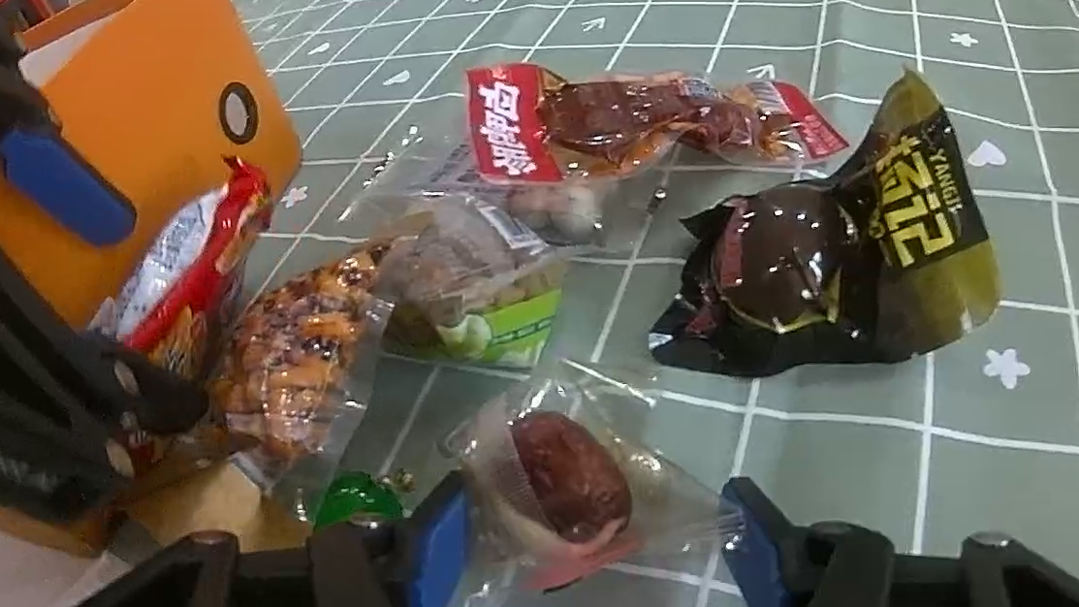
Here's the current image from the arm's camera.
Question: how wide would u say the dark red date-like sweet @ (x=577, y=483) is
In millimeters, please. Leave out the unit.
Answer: 16

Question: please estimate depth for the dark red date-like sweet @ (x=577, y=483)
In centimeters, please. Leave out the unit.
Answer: 13.0

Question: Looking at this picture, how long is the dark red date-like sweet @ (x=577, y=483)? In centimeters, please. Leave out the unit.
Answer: 2.5

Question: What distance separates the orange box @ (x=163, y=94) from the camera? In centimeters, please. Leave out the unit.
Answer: 22.3

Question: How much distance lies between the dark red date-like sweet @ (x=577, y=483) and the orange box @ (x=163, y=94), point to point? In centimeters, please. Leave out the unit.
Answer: 21.4

